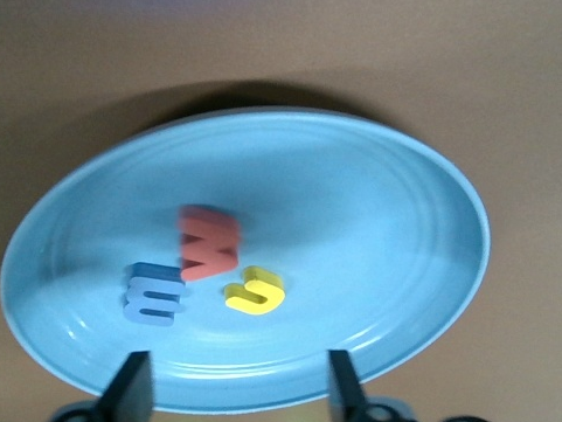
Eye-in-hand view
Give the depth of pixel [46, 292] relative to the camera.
18.0 cm.
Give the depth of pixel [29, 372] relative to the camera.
24.8 cm.
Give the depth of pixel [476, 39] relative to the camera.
14.7 cm.
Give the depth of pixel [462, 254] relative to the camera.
19.6 cm.
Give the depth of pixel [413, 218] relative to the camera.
19.4 cm.
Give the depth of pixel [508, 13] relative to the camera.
14.3 cm.
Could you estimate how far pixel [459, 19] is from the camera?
14.1 cm.
